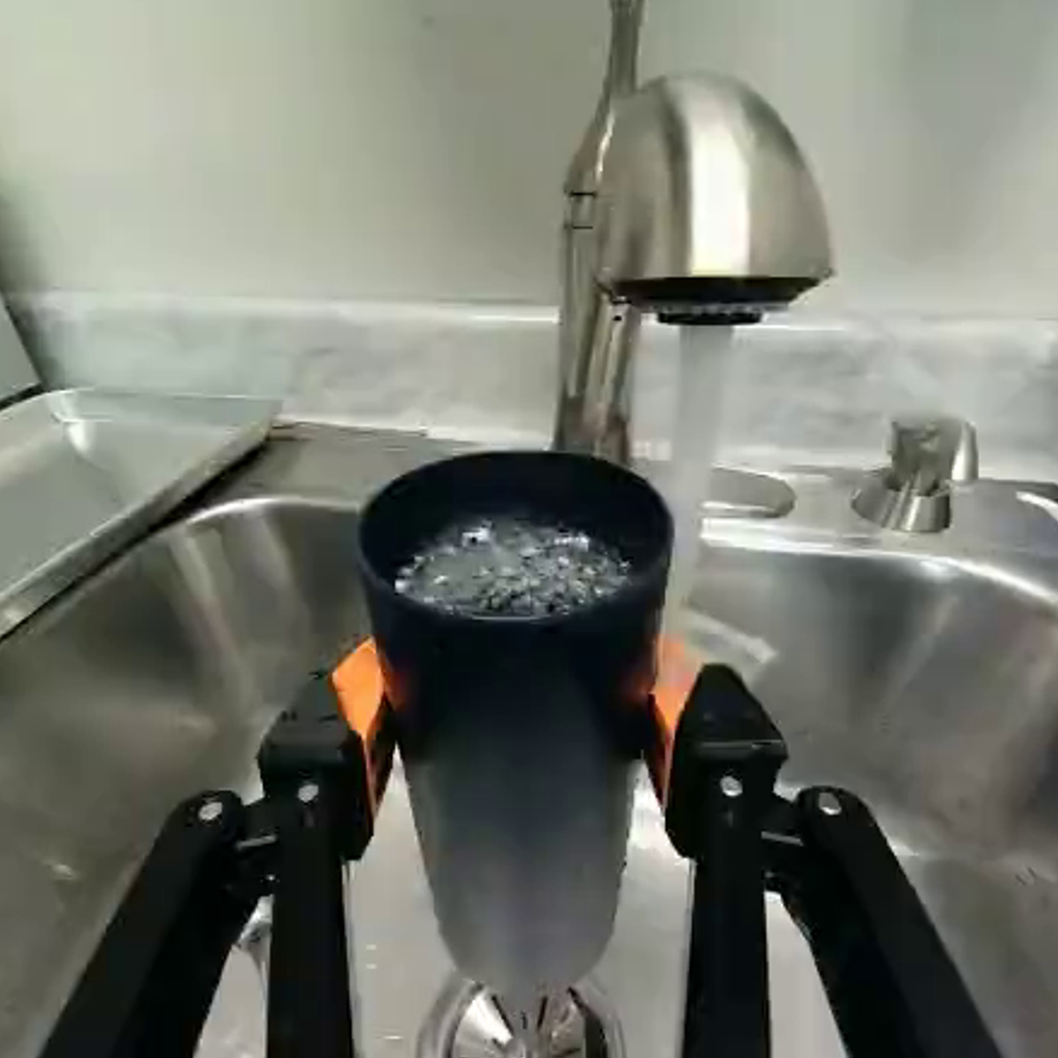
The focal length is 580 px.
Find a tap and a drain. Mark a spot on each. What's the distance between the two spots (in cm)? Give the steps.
Tap: pixel (697, 227), depth ≈ 12.5 cm
Drain: pixel (483, 1047), depth ≈ 31.6 cm
Difference in the image plane ≈ 35.5 cm
Depth difference = 31.6 - 12.5 = 19.1 cm
Straight-line distance = sqrt(difference in the image plane^2 + depth difference^2) = sqrt(35.5^2 + 19.1^2) = 40.3 cm
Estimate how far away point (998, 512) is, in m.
0.357
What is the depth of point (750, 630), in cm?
36.7
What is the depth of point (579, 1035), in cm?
31.8
